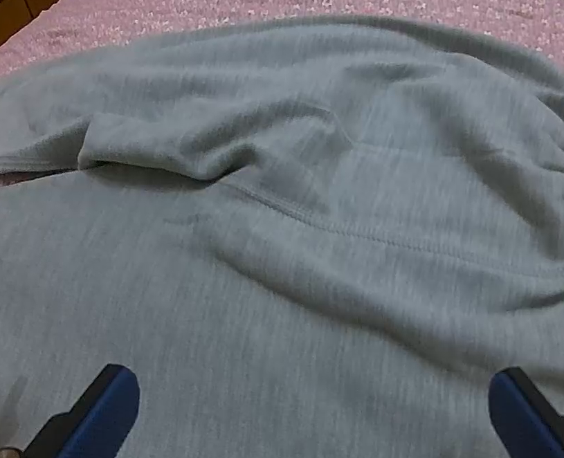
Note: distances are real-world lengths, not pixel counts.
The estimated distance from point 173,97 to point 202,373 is 18.0cm.
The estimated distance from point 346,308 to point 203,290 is 6.3cm.
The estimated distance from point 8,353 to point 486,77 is 30.1cm.
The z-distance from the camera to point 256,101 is 21.4cm.
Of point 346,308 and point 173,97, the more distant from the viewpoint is point 173,97.
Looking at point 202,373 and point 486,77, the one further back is point 486,77.
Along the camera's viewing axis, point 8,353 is 18.1cm out.
